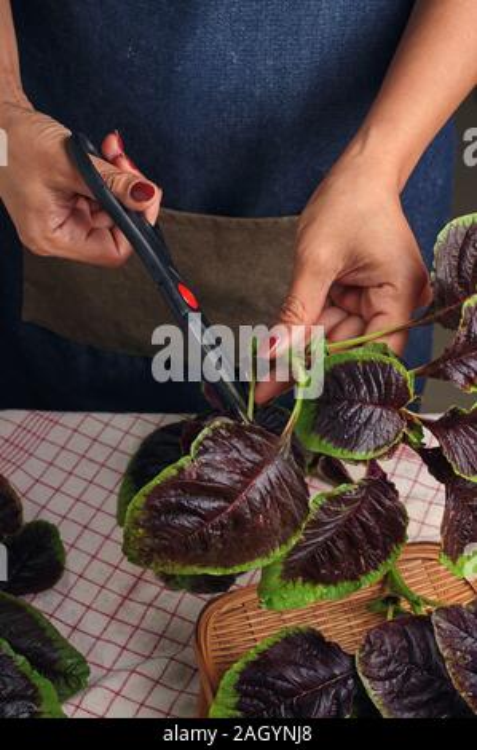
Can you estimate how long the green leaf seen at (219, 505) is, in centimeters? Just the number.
10.2
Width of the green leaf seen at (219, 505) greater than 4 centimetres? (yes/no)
Yes.
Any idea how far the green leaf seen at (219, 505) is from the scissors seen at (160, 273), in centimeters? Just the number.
15.2
